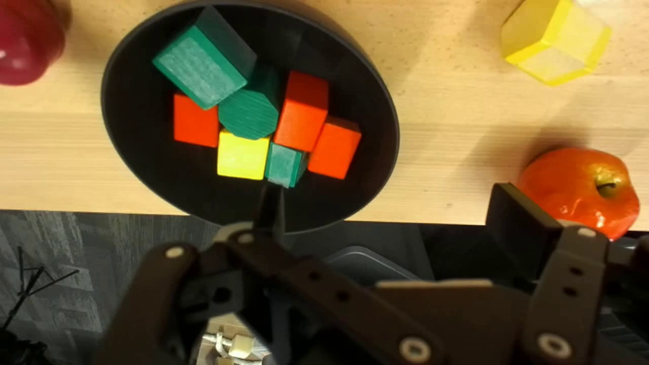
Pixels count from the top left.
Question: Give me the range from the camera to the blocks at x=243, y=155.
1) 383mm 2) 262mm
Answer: 2

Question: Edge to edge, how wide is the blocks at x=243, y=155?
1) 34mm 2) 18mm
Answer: 1

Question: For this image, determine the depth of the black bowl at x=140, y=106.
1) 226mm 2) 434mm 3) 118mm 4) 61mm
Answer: 1

